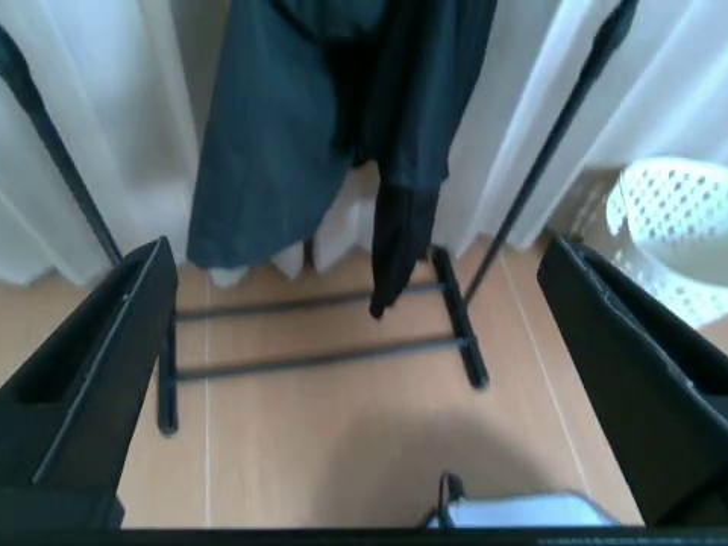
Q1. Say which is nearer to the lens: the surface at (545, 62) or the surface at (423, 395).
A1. Of the two, the surface at (545, 62) and the surface at (423, 395), the one nearest the camera is the surface at (545, 62).

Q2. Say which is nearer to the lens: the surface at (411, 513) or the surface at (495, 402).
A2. Of the two, the surface at (411, 513) and the surface at (495, 402), the one nearest the camera is the surface at (411, 513).

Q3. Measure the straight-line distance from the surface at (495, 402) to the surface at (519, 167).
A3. Measured in 3D, the distance from the surface at (495, 402) to the surface at (519, 167) is 0.556 m.

